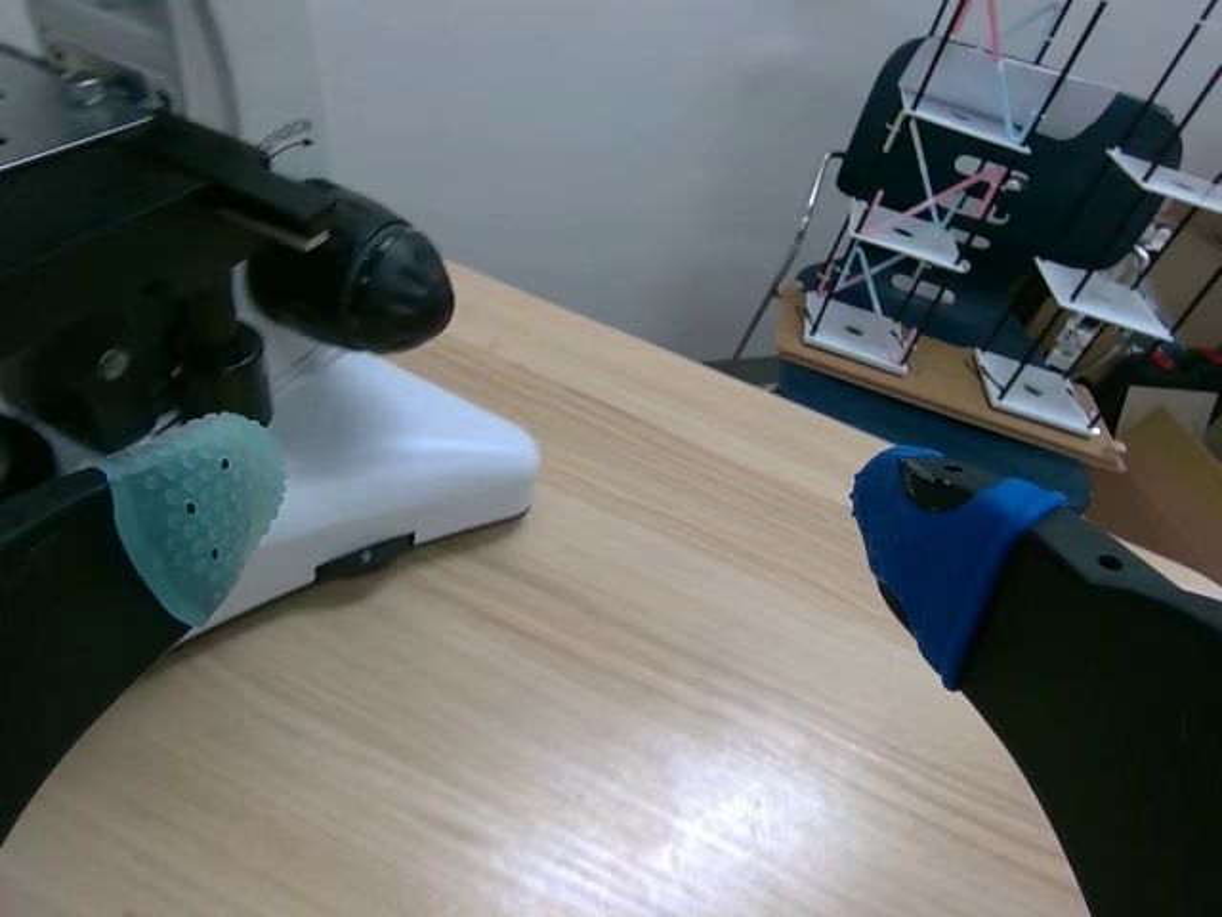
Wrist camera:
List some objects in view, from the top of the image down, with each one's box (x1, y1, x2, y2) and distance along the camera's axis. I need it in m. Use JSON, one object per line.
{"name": "white tiered rack model", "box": [802, 0, 1222, 437], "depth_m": 1.014}
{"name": "black and white microscope", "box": [0, 0, 540, 627], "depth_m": 0.183}
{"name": "dark blue chair", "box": [735, 38, 1182, 512], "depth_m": 1.083}
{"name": "wooden board", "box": [777, 288, 1125, 472], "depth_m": 1.119}
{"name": "cardboard box", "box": [1086, 409, 1222, 583], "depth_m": 1.397}

